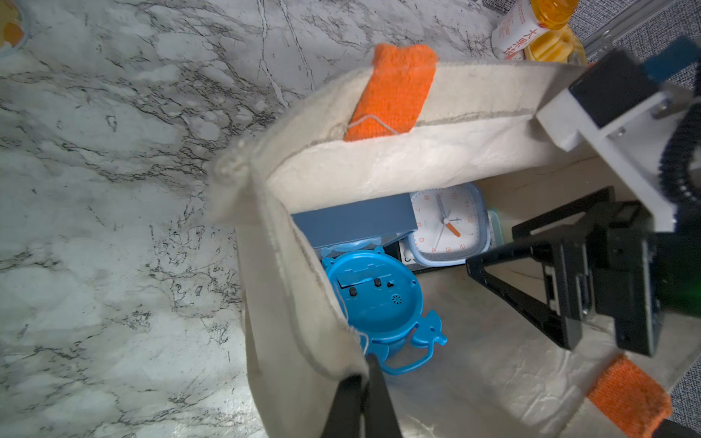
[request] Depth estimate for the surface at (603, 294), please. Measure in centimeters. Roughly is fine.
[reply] Around 13 centimeters
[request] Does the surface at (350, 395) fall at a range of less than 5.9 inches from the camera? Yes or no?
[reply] Yes
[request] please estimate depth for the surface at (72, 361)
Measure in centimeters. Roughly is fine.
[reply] Around 22 centimeters
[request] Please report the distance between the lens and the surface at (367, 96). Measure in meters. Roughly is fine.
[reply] Around 0.10 meters
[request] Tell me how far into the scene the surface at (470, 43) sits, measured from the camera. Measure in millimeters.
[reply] Around 468 millimeters
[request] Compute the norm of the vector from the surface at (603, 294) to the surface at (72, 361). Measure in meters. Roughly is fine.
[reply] Around 0.39 meters
